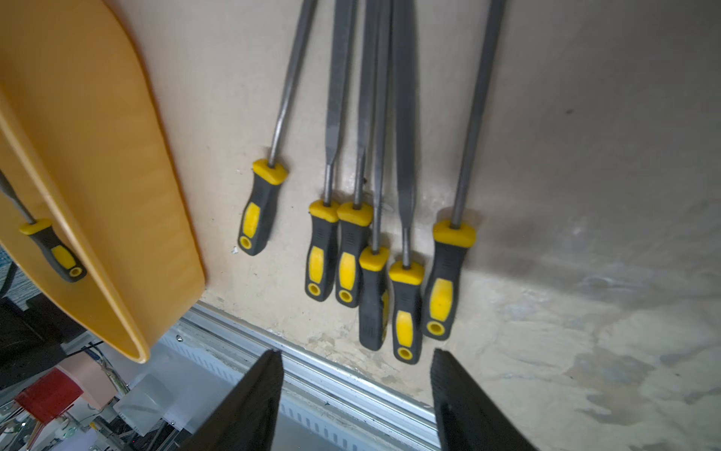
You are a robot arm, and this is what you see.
1. Is 10 inches more than the distance from the fingertips to the tray located at column 98, row 156?
yes
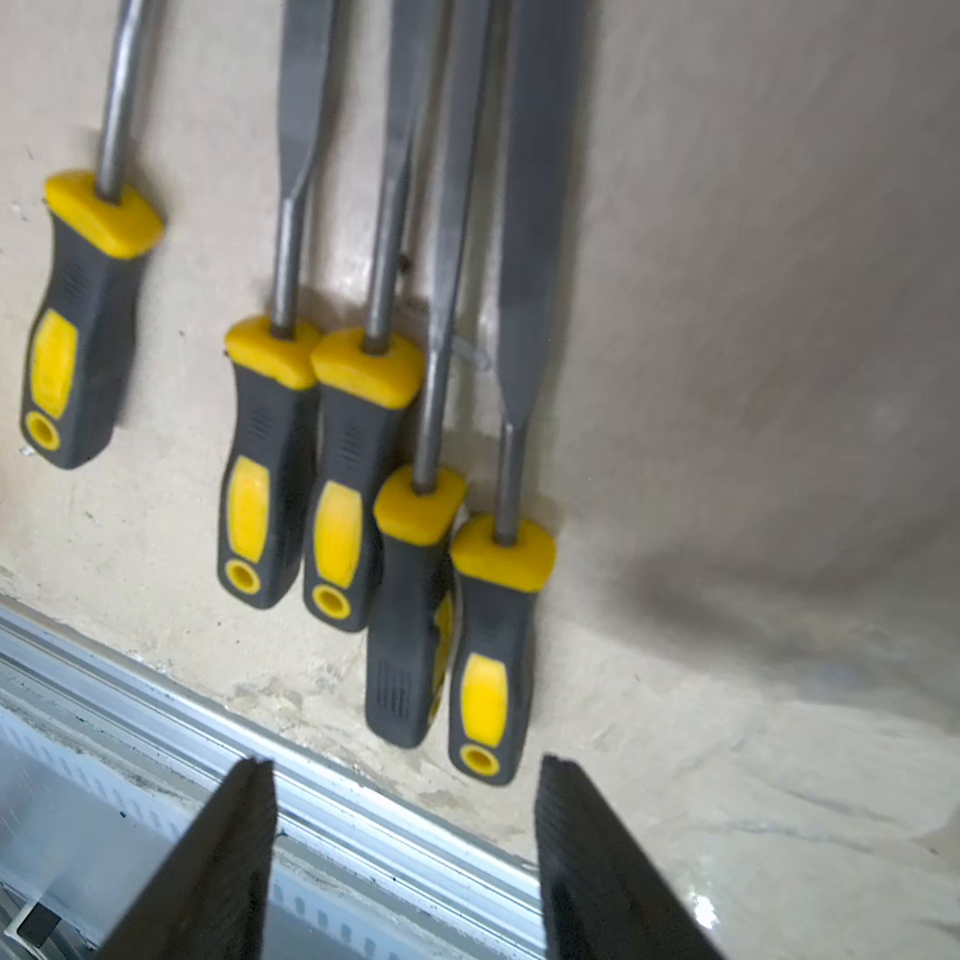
2. Is 5 inches more than the distance from the fingertips to the loose files located at column 345, row 478?
yes
